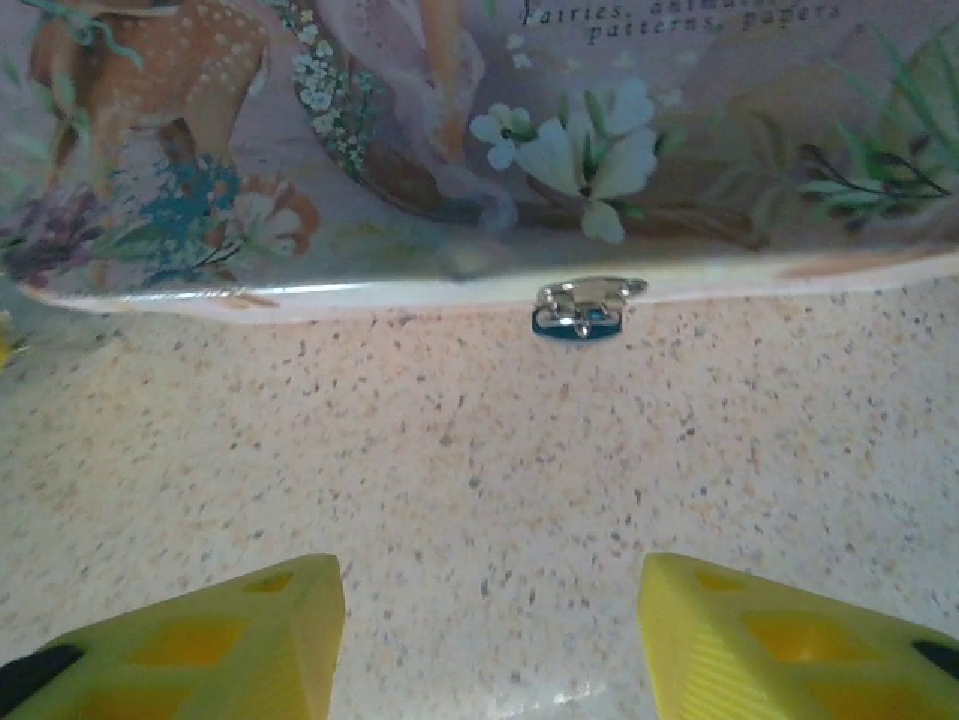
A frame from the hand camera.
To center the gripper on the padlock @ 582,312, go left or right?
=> right
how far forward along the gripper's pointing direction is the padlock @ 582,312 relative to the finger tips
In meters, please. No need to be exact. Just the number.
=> 0.06
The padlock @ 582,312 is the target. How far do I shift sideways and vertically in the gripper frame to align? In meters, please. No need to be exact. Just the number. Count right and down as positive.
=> (0.02, -0.02)
